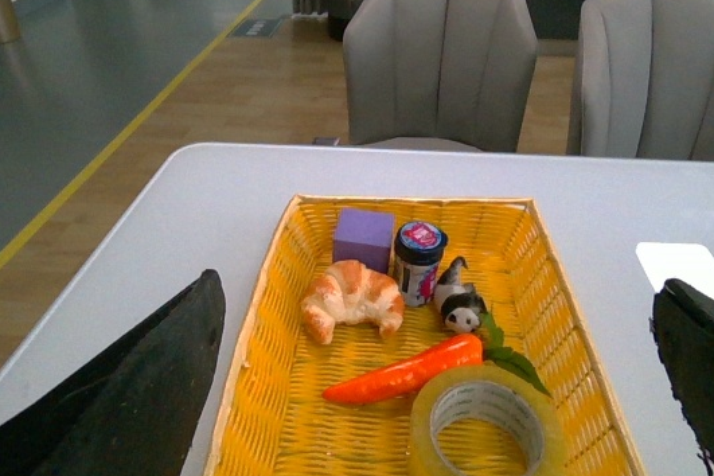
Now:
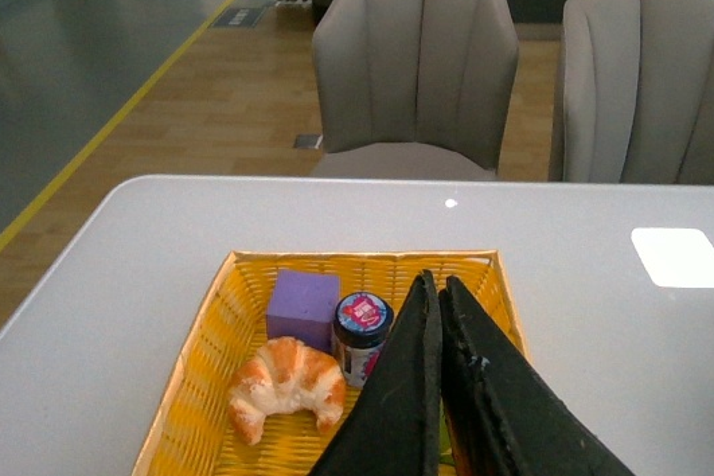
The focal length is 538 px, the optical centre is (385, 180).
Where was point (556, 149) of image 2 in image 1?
[573, 137]
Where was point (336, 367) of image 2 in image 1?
[395, 286]
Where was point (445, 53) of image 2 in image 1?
[468, 50]
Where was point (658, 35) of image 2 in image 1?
[668, 34]
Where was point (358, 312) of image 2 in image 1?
[417, 235]
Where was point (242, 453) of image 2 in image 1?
[315, 353]
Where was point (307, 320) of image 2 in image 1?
[369, 245]
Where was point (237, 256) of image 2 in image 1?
[300, 198]
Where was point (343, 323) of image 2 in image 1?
[405, 243]
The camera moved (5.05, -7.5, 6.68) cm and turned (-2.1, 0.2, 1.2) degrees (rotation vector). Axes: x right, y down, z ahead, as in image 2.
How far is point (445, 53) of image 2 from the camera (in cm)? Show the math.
Same point in image 1: (468, 50)
Lens distortion: small
Corrected for the turn = (468, 50) rotated by (2.1, -0.2, -1.2) degrees = (464, 27)
Parallax in y = 27 − 53 = -26 px
Pixels from centre = 27 − 180 = -153 px
Depth = (focal length × move down − pixels from centre × move ahead) / parallax = (538 × (-7.5) − (-153) × 6.68) / (-26) = (-4035 − (-1022.04)) / (-26) = -3012.96 / (-26) = 115.9 cm
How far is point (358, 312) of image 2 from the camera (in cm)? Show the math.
Same point in image 1: (417, 235)
Lens distortion: small
Corrected for the turn = (417, 235) rotated by (2.1, -0.2, -1.2) degrees = (416, 214)
Parallax in y = 214 − 312 = -98 px
Pixels from centre = 214 − 180 = 34 px
Depth = (focal length × move down − pixels from centre × move ahead) / parallax = (538 × (-7.5) − 34 × 6.68) / (-98) = (-4035 − 227.12) / (-98) = -4262.12 / (-98) = 43.5 cm
